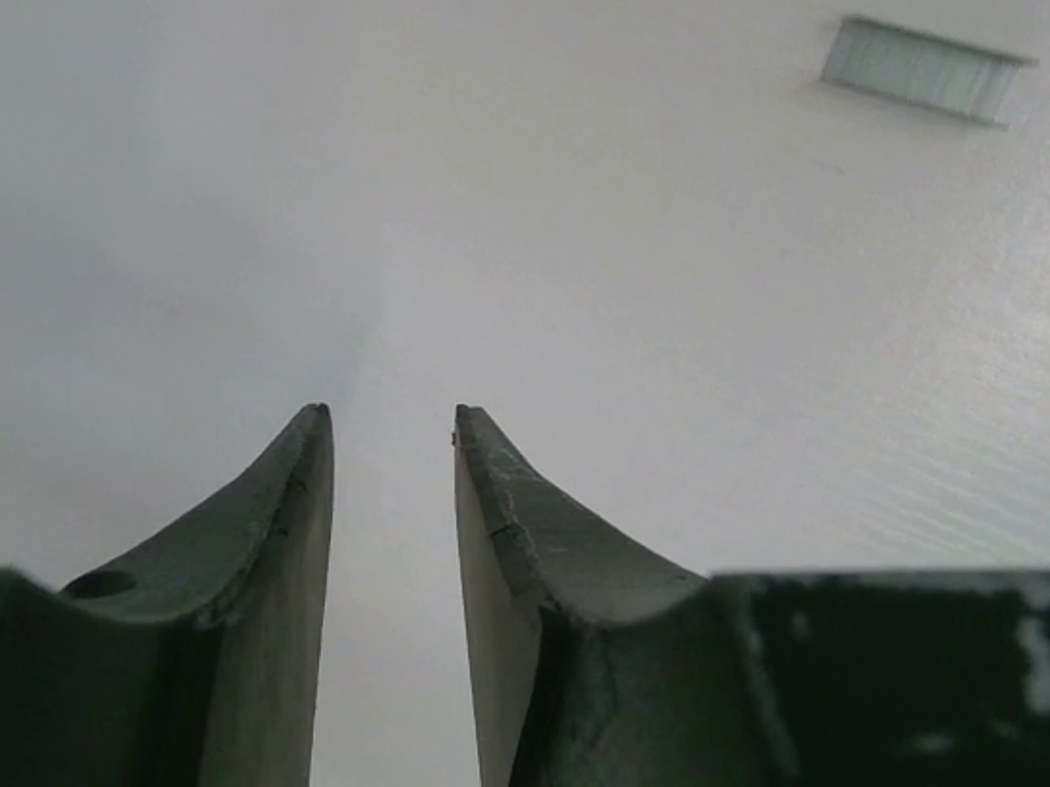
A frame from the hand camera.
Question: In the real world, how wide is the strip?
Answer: Looks like 14 mm.

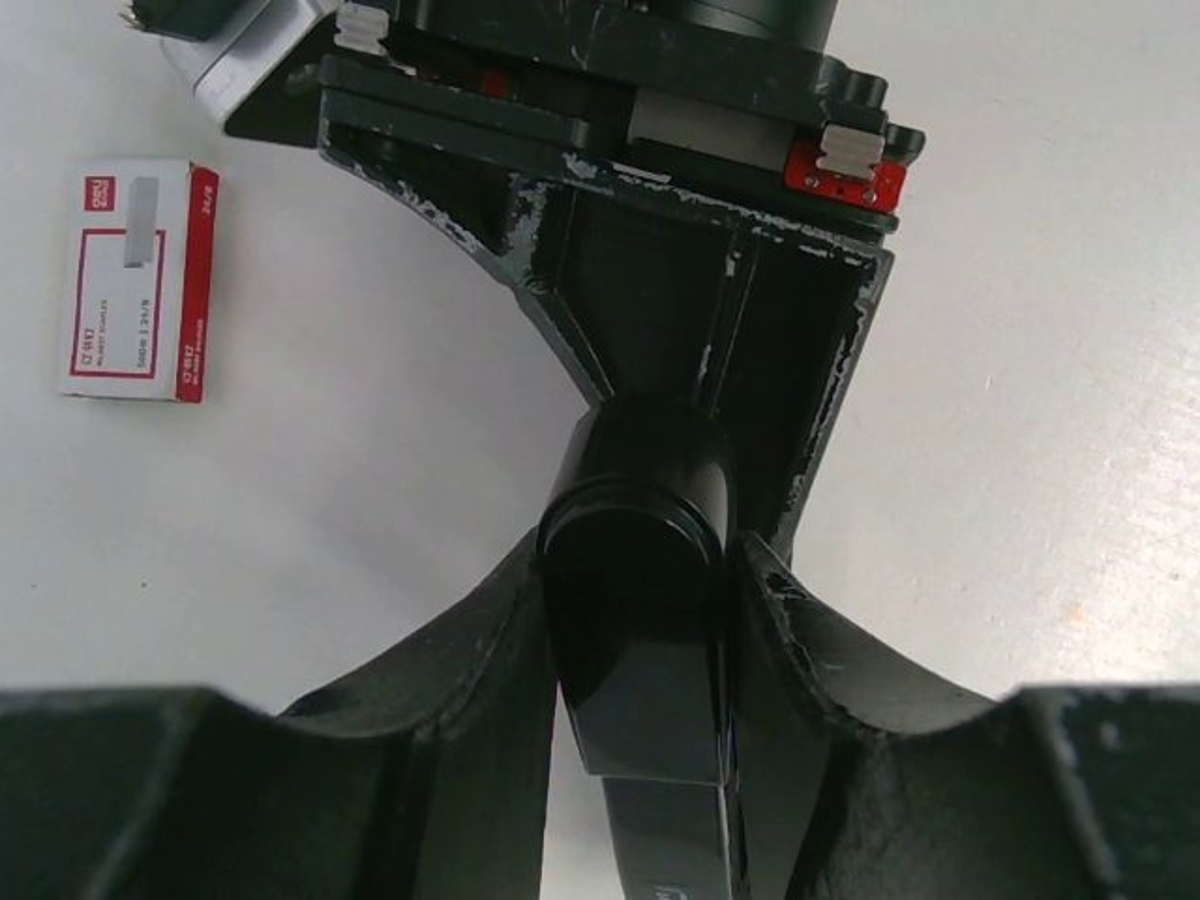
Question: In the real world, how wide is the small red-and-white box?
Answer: Looks like 40 mm.

